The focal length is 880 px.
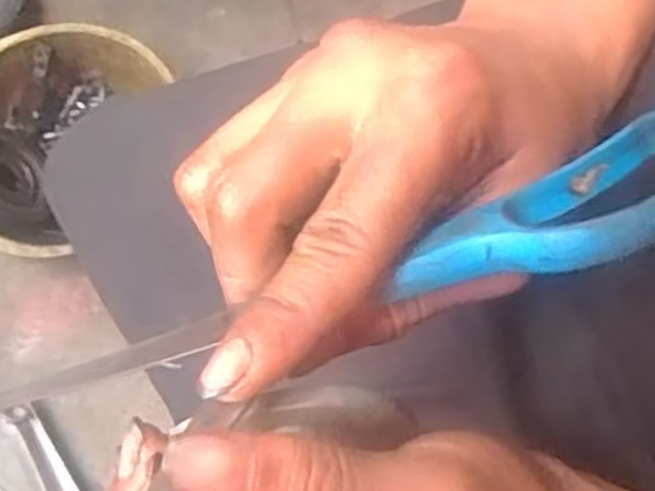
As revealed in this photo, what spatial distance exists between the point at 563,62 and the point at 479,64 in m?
0.051

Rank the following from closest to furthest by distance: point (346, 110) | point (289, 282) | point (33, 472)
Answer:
point (289, 282), point (346, 110), point (33, 472)

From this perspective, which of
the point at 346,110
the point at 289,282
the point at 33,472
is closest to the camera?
the point at 289,282

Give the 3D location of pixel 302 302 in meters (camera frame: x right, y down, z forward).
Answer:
(-0.006, 0.012, 0.192)

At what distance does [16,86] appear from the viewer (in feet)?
3.733

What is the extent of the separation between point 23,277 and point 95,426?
22.7cm

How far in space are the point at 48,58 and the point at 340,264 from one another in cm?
103.9

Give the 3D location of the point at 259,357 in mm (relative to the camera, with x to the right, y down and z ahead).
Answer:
(-14, 24, 186)

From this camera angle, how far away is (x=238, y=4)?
4.255ft

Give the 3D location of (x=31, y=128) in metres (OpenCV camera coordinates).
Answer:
(-0.398, -0.157, 1.170)

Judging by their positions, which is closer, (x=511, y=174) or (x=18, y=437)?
(x=511, y=174)

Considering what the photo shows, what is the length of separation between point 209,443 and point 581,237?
0.097m

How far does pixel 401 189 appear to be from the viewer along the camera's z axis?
0.661 feet

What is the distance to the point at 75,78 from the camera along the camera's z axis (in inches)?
46.72

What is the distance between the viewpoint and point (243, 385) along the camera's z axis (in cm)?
18.4

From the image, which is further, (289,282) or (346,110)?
(346,110)

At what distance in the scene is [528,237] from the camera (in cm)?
20.5

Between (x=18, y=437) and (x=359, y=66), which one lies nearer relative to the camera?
(x=359, y=66)

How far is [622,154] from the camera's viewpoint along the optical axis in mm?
236

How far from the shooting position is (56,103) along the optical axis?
118.9 cm

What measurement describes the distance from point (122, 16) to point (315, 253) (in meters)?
1.155

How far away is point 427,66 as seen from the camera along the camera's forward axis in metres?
0.205

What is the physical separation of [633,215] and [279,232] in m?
0.082
